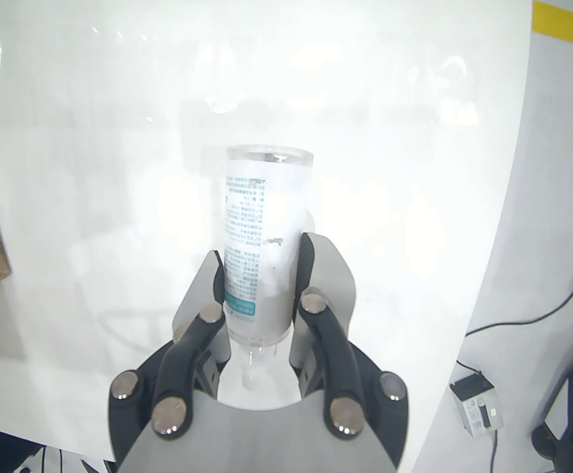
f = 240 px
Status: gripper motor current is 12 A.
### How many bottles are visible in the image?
One bottle.

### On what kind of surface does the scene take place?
The scene takes place on a smooth, glossy white surface.

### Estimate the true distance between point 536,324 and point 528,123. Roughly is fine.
65cm

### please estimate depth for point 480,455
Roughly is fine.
89cm

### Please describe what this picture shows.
A two-fingered gripper is positioned around a whitish bottle with teal printing above a glossy white surface, with cables and a small grey device at the right.

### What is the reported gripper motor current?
12 A.

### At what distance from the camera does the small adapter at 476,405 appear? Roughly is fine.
75cm

